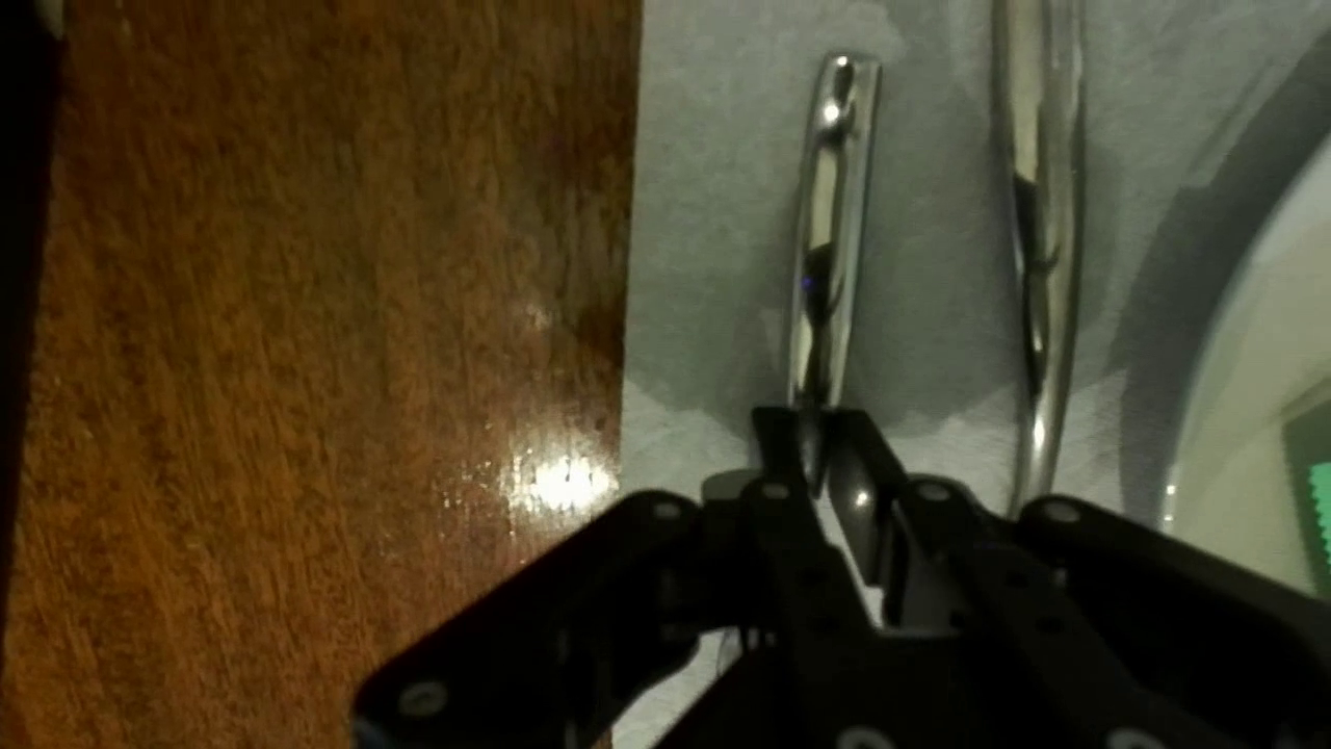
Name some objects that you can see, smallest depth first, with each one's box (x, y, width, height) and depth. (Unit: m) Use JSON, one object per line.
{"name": "white paper placemat", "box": [615, 0, 716, 749], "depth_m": 0.156}
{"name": "white plate", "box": [1160, 138, 171, 455], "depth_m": 0.161}

